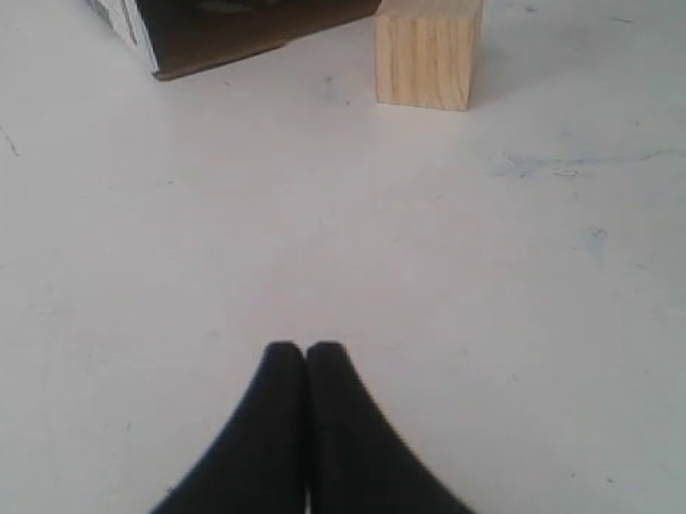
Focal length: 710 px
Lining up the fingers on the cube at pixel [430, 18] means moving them 3 inches to the right and 1 inch up.
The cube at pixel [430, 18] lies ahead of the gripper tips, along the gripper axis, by 13 inches.
